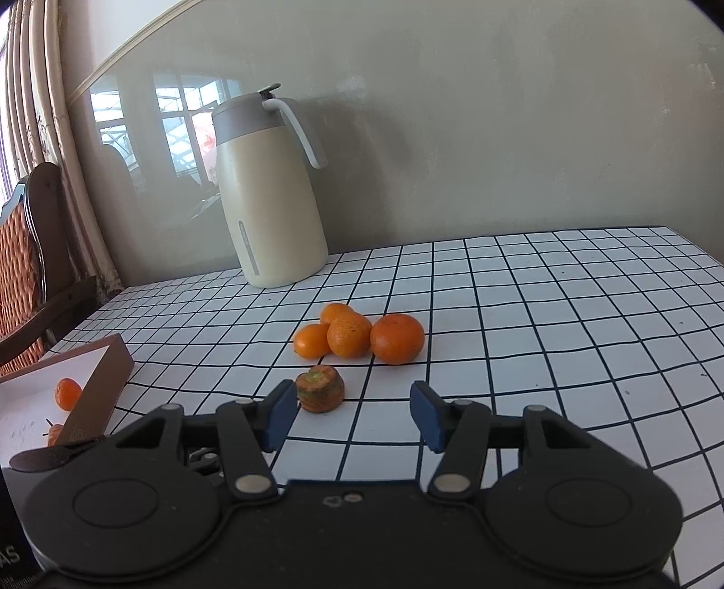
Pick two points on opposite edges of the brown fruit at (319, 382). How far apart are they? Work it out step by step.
Physical size ≈ 3.6 cm
Edge pixels: (316, 365), (324, 412)
Size in the image = √((324 − 316)² + (412 − 365)²) = 48 px
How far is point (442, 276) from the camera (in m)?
0.386
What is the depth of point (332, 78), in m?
0.431
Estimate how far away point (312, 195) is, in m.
0.451
